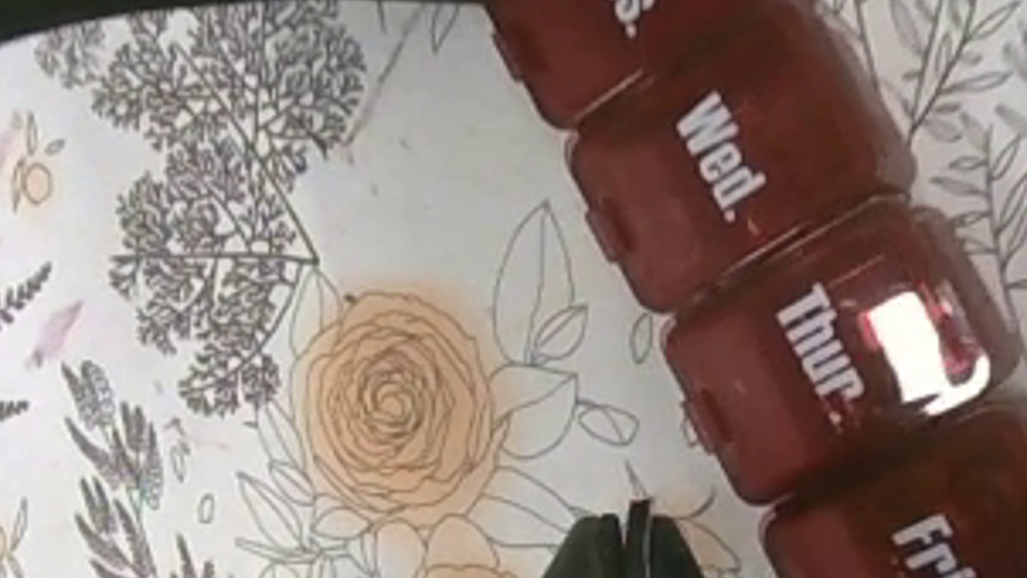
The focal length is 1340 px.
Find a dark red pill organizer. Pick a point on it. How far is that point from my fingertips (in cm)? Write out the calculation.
Where the fingertips would meet: pixel (628, 547), depth ~ 14.9 cm
Dark red pill organizer: pixel (947, 549), depth ~ 16.3 cm
Forward = object depth - fingertip depth = 16.3 - 14.9 = 1.4 cm
Right of the fingertips ~ 3.9 cm
Down from the fingertips ~ 0.2 cm
Total distance = sqrt(forward**2 + right**2 + down**2) = sqrt(1.4**2 + 3.9**2 + 0.2**2) = 4.1 cm
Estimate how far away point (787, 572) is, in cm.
17.2
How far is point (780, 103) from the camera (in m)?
0.167
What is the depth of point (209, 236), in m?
0.237
